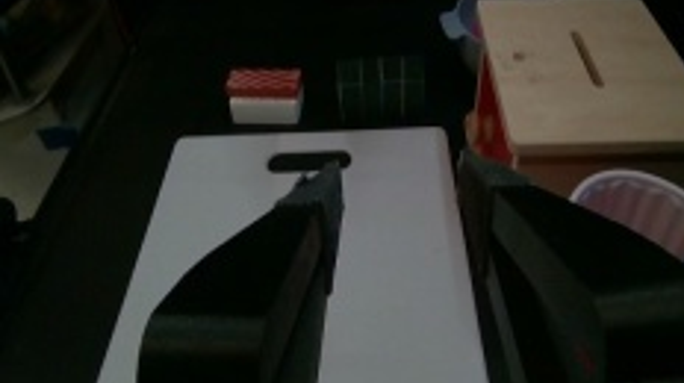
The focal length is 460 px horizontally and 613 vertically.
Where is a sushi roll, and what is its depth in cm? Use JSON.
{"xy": [384, 75], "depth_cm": 46.7}
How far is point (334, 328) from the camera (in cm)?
33.6
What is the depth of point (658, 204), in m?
0.275
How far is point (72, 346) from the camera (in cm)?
33.4
